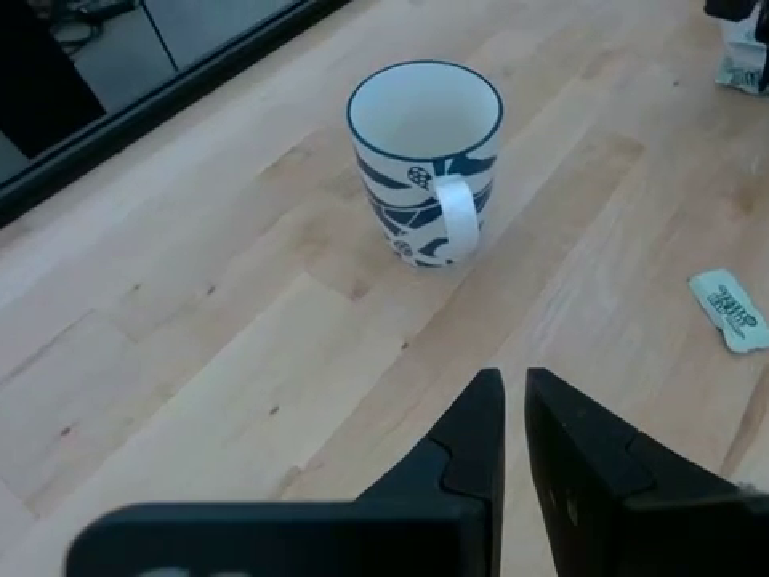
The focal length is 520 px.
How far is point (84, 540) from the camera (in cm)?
3.6
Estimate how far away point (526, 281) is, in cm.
35.2
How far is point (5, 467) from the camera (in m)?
0.282
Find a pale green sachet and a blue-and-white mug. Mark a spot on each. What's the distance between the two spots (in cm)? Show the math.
Pale green sachet: pixel (723, 298), depth ~ 34.5 cm
Blue-and-white mug: pixel (423, 106), depth ~ 31.6 cm
Offset across the image ~ 23.0 cm
Depth offset = 34.5 - 31.6 = 2.9 cm
Straight-line distance = sqrt(offset across the image**2 + depth offset**2) = sqrt(23.0**2 + 2.9**2) = 23.2 cm
